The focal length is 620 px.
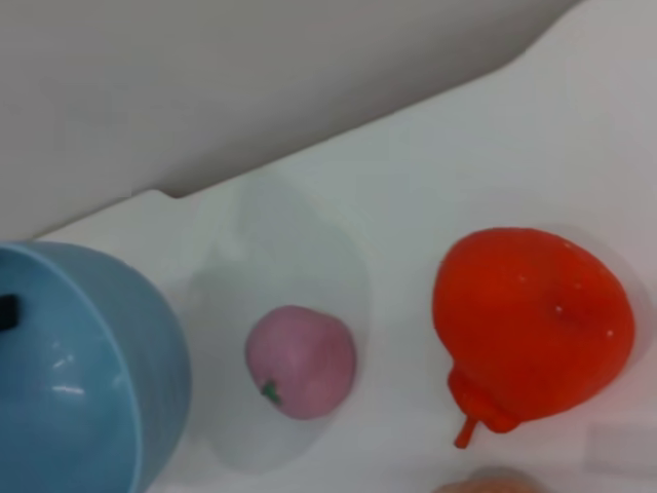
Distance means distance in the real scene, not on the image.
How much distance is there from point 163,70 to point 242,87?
0.05 meters

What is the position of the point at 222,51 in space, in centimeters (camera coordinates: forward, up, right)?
(40.4, 12.7, -7.3)

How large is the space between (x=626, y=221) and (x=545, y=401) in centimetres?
9.6

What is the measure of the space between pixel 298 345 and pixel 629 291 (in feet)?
0.53

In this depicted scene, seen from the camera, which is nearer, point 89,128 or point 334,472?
point 334,472

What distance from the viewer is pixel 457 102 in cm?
37.5

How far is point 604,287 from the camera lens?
0.25m

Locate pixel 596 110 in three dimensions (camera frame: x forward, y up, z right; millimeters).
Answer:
(313, 69, 130)

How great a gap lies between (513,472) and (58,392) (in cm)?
24.5

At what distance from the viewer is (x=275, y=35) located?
39.0cm

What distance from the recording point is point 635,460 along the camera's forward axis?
0.25 meters

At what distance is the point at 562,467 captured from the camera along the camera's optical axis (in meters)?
0.26

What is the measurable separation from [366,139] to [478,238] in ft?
0.56

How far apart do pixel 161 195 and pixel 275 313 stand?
0.26 meters

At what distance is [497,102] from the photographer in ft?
1.17

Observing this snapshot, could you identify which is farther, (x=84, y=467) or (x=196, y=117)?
(x=196, y=117)

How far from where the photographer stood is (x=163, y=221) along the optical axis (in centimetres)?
54.9

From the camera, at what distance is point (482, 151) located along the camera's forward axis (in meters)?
0.35

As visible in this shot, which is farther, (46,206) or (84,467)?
(46,206)

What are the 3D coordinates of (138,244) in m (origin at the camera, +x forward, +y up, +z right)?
(0.565, 0.003, -0.179)

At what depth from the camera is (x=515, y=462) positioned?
0.28 metres
